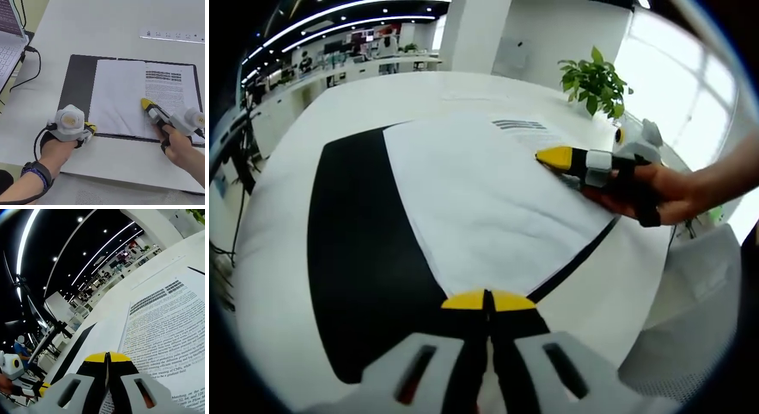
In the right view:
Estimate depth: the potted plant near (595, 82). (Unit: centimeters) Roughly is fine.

About 57 cm

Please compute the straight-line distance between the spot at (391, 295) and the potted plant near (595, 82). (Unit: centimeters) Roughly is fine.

About 98 cm

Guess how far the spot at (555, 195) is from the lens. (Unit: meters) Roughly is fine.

About 0.20 m

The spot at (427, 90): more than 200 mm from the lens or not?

Yes

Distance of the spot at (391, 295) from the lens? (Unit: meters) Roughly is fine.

About 0.10 m

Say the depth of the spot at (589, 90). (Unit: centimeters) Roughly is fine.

About 61 cm

